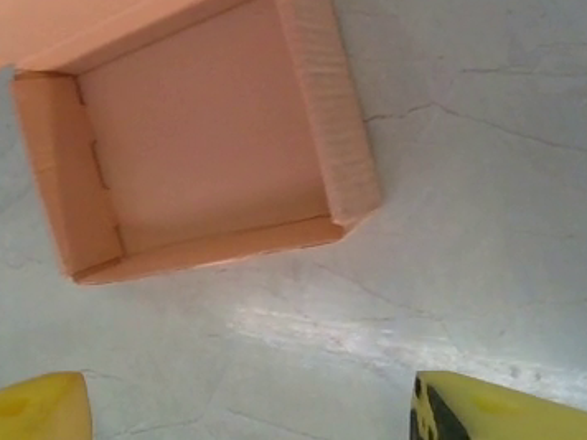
- In the approach direction, what's the distance between the fingertips and the tray @ column 197, row 135 (mm)? Answer in a sentence.
- I'd say 212 mm.
- How far should the hand move laterally to line up with the tray @ column 197, row 135 (mm)? Answer in a sentence.
- I'd say 22 mm to the left.
